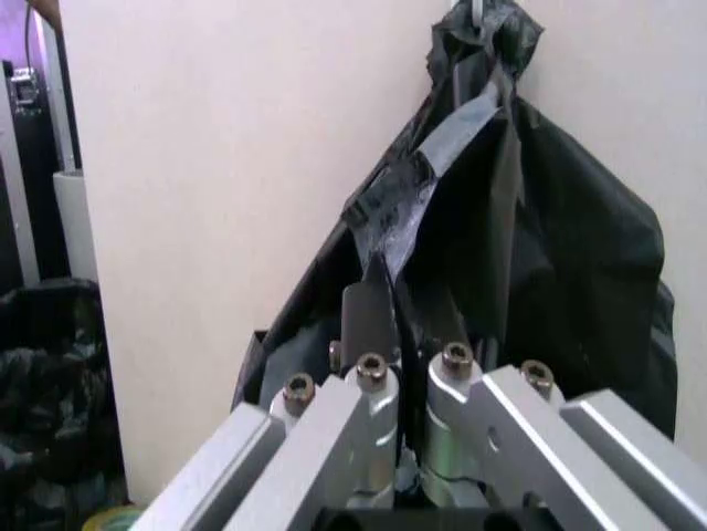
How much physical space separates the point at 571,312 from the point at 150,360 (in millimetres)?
589

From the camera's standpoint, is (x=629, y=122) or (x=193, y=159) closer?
(x=629, y=122)

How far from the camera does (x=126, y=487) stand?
2.294 feet

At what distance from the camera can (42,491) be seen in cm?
57.4

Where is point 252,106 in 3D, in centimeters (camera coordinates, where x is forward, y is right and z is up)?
(41.3, -11.2, 13.9)

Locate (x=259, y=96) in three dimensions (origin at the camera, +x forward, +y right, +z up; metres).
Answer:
(0.408, -0.103, 0.146)

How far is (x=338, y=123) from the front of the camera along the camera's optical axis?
370mm

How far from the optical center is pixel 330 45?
14.17 inches

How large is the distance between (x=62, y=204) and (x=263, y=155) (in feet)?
2.668

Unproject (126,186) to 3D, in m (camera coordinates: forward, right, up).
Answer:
(0.535, -0.334, 0.092)

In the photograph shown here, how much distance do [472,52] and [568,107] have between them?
8.9 centimetres

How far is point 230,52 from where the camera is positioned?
1.360ft

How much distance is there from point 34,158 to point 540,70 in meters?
1.167

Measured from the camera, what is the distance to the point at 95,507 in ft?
2.104

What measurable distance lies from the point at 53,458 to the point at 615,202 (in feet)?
2.671

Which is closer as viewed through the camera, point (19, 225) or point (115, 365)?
point (115, 365)

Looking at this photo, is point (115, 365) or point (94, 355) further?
point (94, 355)

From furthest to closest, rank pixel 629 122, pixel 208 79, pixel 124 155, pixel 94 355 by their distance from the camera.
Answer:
1. pixel 94 355
2. pixel 124 155
3. pixel 208 79
4. pixel 629 122

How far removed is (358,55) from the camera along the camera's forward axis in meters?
0.350

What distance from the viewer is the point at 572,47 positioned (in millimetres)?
274

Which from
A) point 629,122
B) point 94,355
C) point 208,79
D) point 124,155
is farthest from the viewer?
point 94,355

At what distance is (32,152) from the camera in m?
0.922

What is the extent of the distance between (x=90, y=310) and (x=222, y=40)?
69.5 cm
